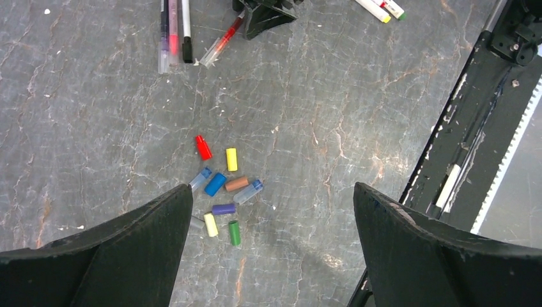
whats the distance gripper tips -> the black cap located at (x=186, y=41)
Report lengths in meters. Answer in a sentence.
The gap between the jaw tips and the black cap located at (x=186, y=41) is about 0.301 meters.
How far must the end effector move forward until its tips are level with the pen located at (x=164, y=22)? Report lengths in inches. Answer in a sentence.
Counting only the direction the gripper points, the pen located at (x=164, y=22) is ahead of the jaw tips by 11.5 inches.
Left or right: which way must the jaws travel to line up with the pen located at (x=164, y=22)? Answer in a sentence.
To grasp the pen located at (x=164, y=22), the jaws have to slide left.
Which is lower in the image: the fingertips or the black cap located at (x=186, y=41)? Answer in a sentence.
In the image, the fingertips appear lower than the black cap located at (x=186, y=41).
